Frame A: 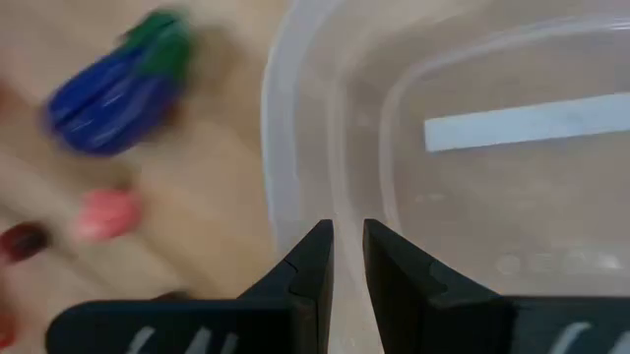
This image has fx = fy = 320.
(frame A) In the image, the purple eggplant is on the left.
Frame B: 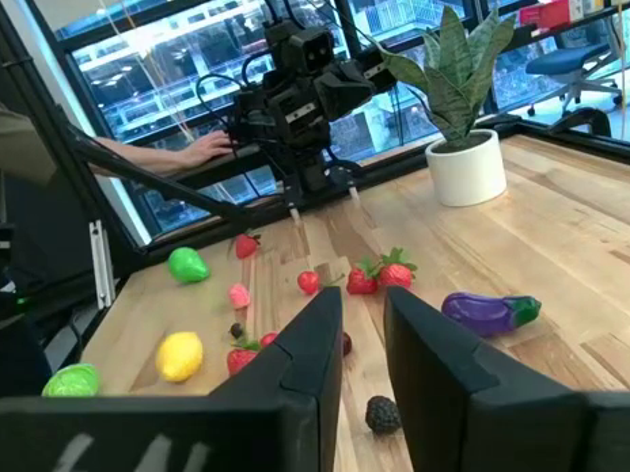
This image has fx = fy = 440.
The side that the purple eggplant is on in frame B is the right.
